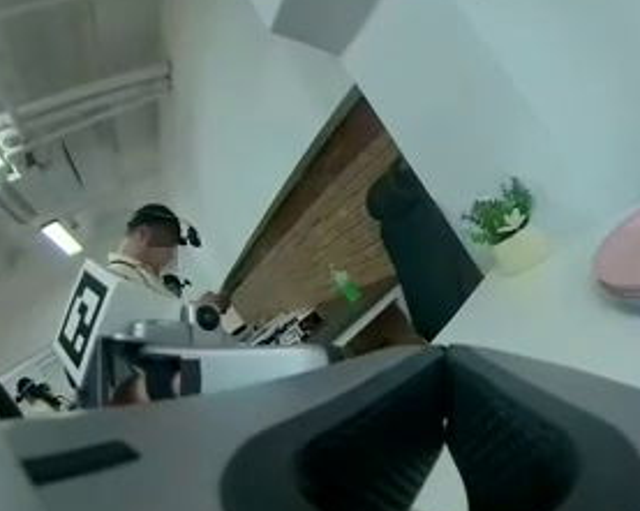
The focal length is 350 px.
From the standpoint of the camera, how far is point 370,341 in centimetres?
172.0

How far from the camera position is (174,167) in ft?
11.778

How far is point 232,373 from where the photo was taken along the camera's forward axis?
0.180 metres

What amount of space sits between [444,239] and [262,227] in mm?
1747

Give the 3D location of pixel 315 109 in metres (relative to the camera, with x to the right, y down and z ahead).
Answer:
(-0.039, -0.530, 1.264)

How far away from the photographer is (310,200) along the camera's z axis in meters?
1.939

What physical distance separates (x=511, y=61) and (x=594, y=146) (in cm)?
30.9

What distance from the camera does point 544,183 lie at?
613 mm

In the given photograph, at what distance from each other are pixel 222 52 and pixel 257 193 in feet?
2.579

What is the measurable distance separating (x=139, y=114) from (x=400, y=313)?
10.024 ft

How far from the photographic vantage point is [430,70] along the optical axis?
27.64 inches

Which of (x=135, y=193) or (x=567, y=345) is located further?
(x=135, y=193)

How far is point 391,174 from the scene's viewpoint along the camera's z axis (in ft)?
3.359

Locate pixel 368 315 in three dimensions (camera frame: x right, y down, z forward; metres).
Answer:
(0.197, 0.258, 1.525)

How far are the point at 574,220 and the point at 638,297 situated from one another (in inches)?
15.87

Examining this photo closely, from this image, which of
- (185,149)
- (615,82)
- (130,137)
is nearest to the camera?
(615,82)

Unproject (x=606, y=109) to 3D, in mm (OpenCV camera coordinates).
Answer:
(622, -314, 554)

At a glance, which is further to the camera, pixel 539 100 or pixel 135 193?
pixel 135 193

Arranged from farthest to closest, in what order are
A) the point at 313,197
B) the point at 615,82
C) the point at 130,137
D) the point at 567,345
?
the point at 130,137
the point at 313,197
the point at 615,82
the point at 567,345

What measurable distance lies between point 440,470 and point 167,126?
345.6 cm

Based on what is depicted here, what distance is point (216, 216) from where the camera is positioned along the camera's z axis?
308.6 centimetres

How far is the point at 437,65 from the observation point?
68.0cm

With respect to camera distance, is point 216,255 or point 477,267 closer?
point 477,267
